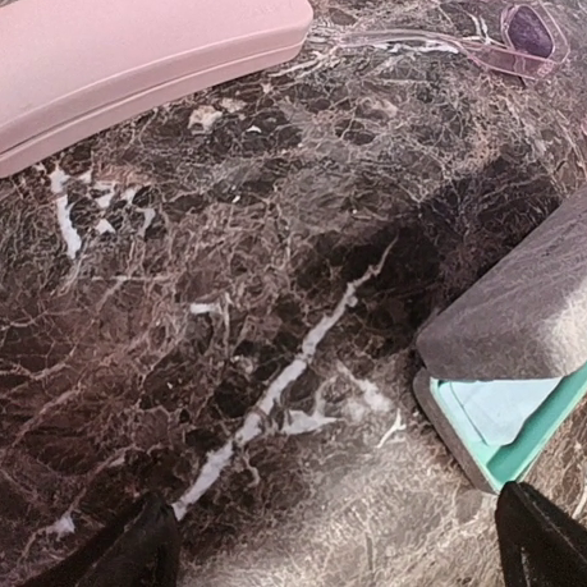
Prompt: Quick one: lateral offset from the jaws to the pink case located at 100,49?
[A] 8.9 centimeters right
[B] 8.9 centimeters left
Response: [B]

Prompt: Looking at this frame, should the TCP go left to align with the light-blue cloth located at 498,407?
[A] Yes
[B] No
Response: [B]

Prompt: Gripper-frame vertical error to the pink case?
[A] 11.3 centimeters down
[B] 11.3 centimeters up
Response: [B]

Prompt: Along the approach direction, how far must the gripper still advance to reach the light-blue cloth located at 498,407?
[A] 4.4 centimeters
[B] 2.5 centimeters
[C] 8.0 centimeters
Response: [C]

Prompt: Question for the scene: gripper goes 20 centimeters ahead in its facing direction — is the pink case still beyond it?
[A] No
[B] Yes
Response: [A]

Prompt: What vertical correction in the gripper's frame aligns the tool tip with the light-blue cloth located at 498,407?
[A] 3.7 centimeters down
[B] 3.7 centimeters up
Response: [A]

